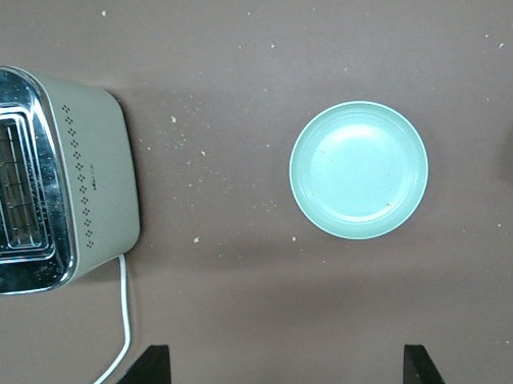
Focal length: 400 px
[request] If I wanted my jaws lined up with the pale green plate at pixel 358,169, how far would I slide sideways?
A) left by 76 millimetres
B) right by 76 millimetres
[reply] B) right by 76 millimetres
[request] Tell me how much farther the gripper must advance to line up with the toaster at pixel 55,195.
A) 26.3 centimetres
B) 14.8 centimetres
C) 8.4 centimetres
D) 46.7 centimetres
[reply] A) 26.3 centimetres
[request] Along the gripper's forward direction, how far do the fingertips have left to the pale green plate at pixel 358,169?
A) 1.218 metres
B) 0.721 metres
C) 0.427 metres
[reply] C) 0.427 metres
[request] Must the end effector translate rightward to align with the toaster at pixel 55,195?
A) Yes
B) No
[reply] B) No
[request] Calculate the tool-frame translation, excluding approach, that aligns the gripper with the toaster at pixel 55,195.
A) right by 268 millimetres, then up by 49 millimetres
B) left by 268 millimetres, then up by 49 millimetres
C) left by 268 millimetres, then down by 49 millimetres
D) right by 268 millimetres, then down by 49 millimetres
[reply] B) left by 268 millimetres, then up by 49 millimetres
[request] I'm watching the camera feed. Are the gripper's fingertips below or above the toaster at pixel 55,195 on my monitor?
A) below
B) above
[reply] A) below
